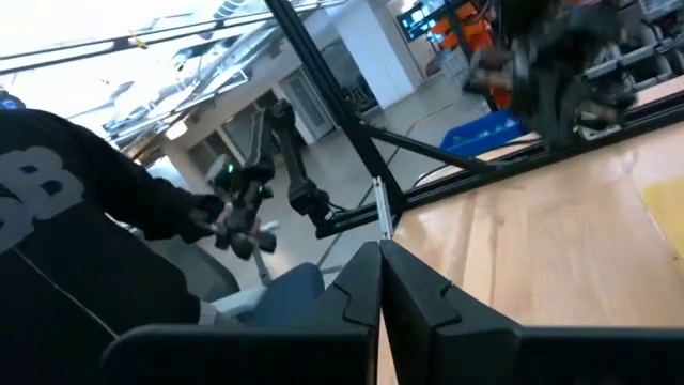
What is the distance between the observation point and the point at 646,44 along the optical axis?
1.71 meters

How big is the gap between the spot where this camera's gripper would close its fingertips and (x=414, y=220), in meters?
0.67

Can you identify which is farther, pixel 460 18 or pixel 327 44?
pixel 327 44

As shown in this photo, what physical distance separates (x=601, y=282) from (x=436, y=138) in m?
3.78

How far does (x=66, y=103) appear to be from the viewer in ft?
13.11

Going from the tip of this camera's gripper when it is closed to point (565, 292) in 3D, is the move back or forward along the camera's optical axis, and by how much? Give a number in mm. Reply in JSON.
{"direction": "forward", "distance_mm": 287}

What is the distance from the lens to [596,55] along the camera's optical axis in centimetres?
36.5

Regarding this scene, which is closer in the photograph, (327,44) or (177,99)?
(177,99)

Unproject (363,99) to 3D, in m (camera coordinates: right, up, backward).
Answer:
(0.363, 1.696, -6.183)

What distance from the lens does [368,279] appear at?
0.08 meters

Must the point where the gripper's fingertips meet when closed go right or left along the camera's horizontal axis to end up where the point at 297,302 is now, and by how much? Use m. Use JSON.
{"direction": "left", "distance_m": 0.193}

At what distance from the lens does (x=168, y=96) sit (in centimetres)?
484.6

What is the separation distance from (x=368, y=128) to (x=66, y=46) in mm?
4217

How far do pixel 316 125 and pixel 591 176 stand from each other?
222.00 inches

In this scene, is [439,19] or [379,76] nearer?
[439,19]

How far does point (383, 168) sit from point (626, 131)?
0.45 m

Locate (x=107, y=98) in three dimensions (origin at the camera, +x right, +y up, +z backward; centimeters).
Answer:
(-299.9, 121.8, -434.5)

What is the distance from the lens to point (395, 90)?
5963mm

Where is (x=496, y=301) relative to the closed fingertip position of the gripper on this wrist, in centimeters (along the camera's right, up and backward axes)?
(18.7, -11.9, -33.6)

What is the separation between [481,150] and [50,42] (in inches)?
163.70

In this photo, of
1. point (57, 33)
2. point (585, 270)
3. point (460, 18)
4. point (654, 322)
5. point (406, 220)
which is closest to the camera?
point (654, 322)

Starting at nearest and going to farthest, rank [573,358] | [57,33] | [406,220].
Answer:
1. [573,358]
2. [406,220]
3. [57,33]

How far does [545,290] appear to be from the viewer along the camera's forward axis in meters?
0.41

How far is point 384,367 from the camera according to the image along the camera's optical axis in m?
0.46

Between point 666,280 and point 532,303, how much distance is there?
0.13 metres

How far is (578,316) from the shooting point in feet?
1.19

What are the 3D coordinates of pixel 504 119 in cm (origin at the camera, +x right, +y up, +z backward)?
(113.4, 53.2, -241.8)
